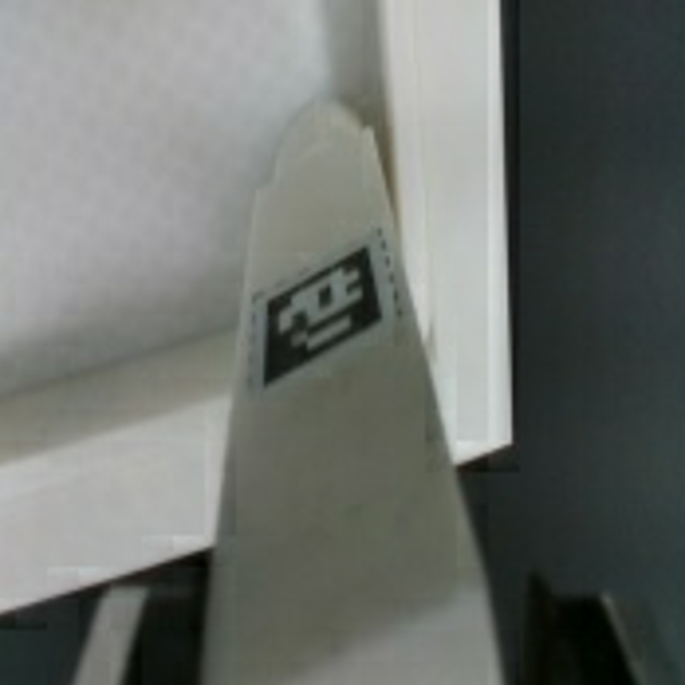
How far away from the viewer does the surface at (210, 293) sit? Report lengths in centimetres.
The distance from the camera to the surface at (210, 293) is 19.5 cm.
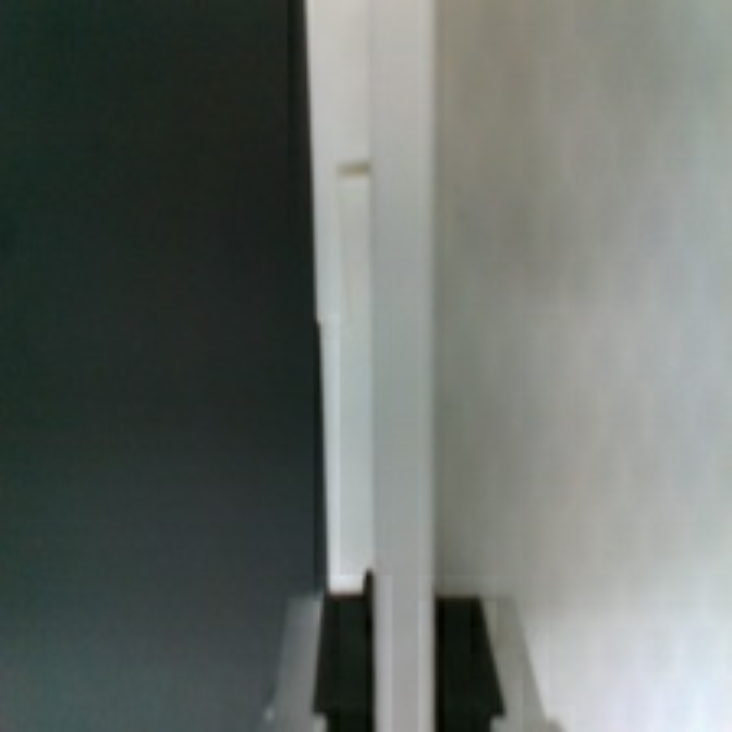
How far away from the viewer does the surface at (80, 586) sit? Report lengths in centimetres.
The distance from the camera to the surface at (80, 586) is 15.7 cm.
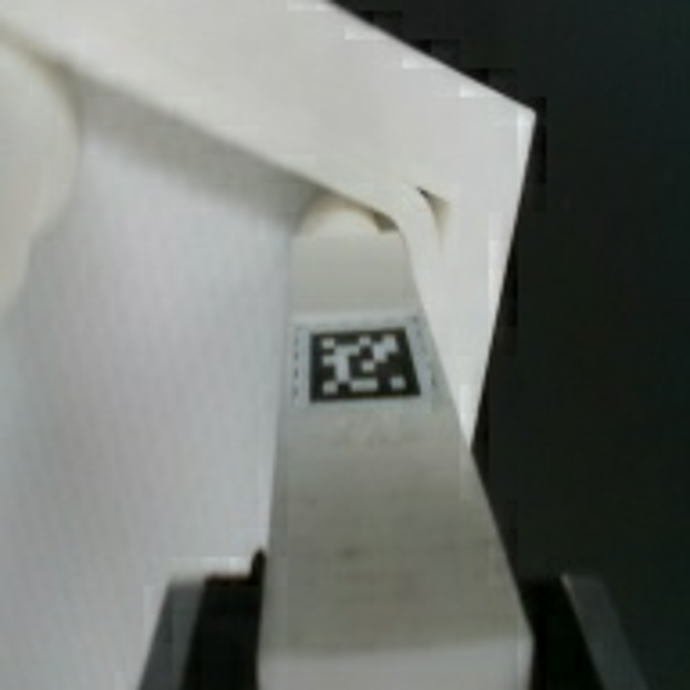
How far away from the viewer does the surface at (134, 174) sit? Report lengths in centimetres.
The distance from the camera to the surface at (134, 174) is 18.5 cm.
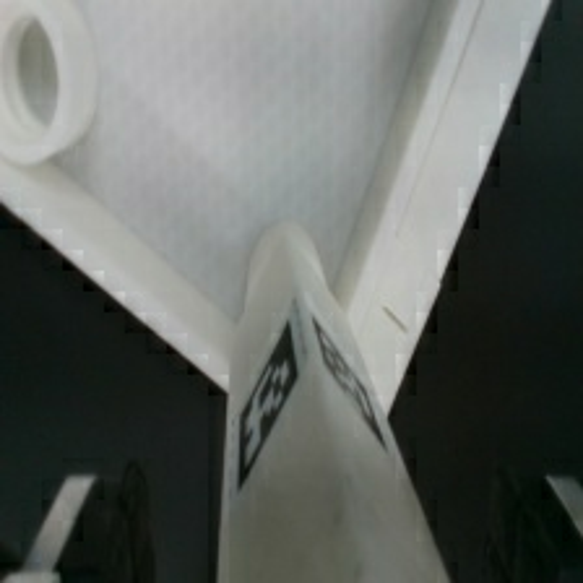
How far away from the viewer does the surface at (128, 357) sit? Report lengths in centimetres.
The distance from the camera to the surface at (128, 357) is 18.4 cm.
